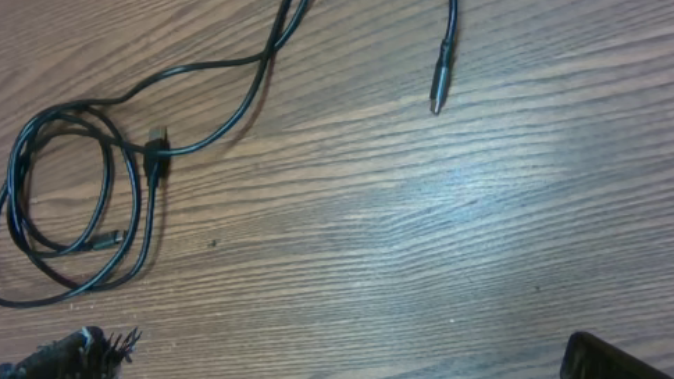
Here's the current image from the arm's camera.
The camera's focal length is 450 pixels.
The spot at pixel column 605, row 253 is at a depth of 9.7 inches.
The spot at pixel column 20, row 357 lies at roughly 14.4 inches from the camera.
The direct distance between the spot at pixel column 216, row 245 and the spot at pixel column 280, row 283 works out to 2.2 inches.
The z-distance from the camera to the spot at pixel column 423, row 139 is 11.2 inches.
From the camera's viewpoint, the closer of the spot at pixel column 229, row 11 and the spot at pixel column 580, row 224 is the spot at pixel column 580, row 224.
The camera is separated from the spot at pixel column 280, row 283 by 11.9 inches.
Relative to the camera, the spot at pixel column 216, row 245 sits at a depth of 12.6 inches.
